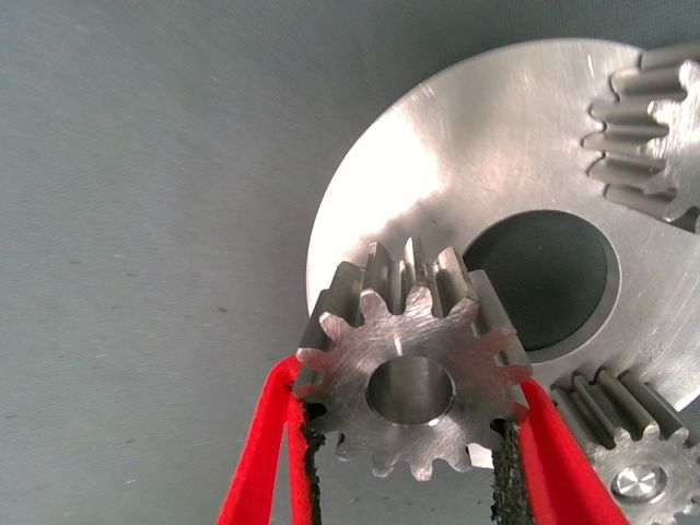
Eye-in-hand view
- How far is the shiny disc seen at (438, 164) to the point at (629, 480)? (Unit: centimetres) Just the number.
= 10.2
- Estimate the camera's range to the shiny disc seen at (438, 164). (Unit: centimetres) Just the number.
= 11.4
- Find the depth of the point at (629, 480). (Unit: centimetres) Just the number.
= 11.6
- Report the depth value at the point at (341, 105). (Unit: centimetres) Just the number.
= 11.7
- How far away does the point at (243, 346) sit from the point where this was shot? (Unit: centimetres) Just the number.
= 14.3
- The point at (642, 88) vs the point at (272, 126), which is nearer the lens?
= point at (642, 88)
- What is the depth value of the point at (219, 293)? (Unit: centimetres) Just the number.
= 13.7
